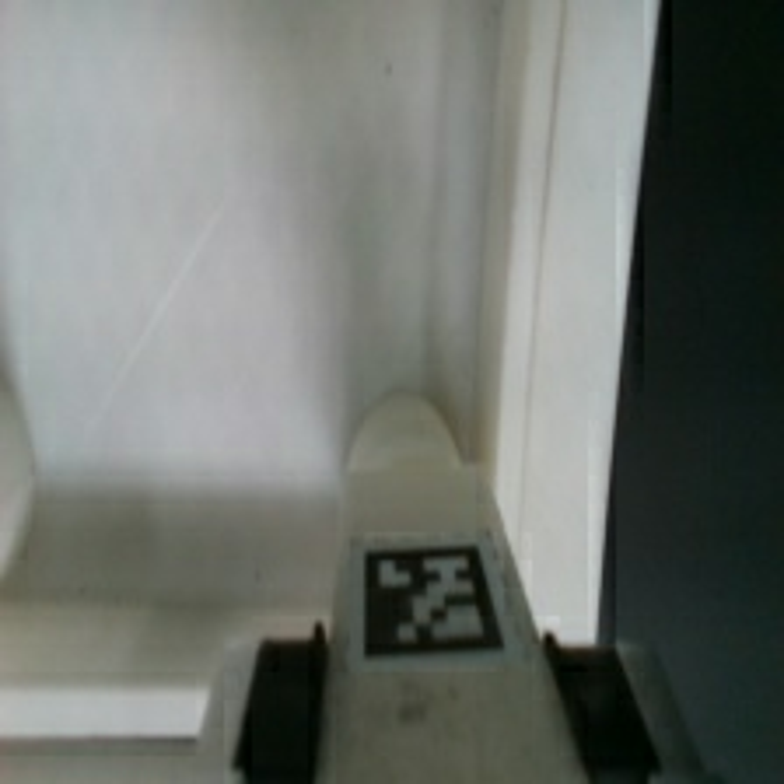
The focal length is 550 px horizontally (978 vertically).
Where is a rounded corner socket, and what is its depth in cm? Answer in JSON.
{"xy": [421, 439], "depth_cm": 12.7}
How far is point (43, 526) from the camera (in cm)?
14.8
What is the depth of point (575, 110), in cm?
12.9
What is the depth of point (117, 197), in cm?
14.0
